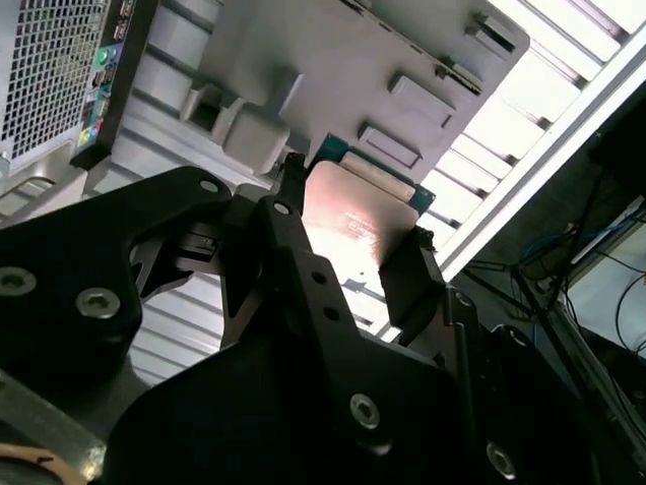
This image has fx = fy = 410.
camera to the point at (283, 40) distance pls It's 12.4 in away.
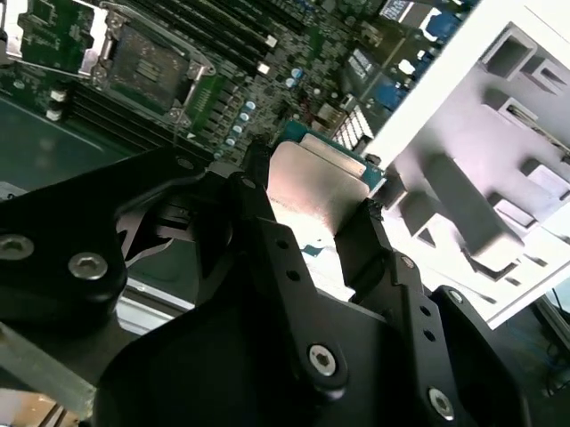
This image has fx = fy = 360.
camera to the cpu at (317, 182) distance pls It's 5.5 in away.
